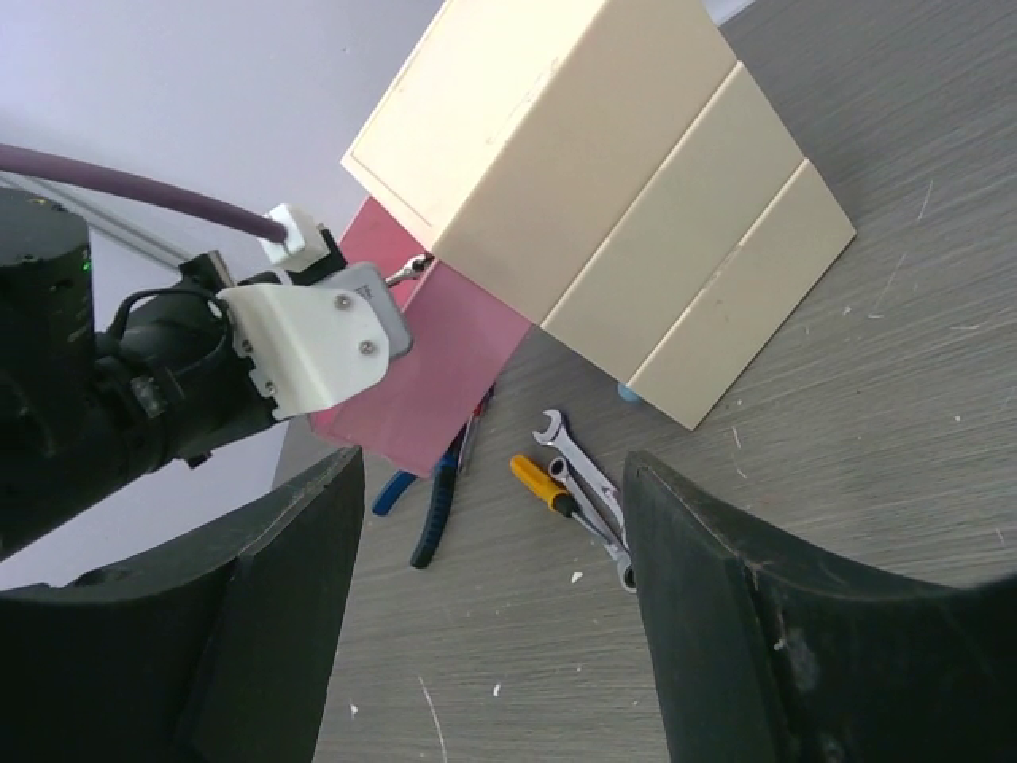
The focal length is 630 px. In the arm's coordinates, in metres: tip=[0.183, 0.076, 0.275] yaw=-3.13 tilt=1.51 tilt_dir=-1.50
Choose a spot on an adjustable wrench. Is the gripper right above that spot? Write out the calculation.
Adjustable wrench: pixel (556, 436)
Where the gripper would land: (885, 648)
Offset right in the image ≈ -0.193 m
Offset up in the image ≈ 0.198 m
Image right, in the arm's axes = (cos(yaw), sin(yaw)) = (cos(-3.13), sin(-3.13)) = (-1.000, -0.012)
Image up, in the arm's axes = (-sin(yaw), cos(yaw)) = (0.012, -1.000)
Move = offset right · image right + offset up · image up = -0.193 · (-1.000, -0.012) + 0.198 · (0.012, -1.000) = (0.195, -0.196) m
Goal = tip + move = (0.183, 0.076) + (0.195, -0.196) = (0.378, -0.120) m
Distance to move = √(0.195² + (-0.196)²) = 0.276 m
Lined up (within 0.02 m)? 0.276 ≥ 0.02, so no
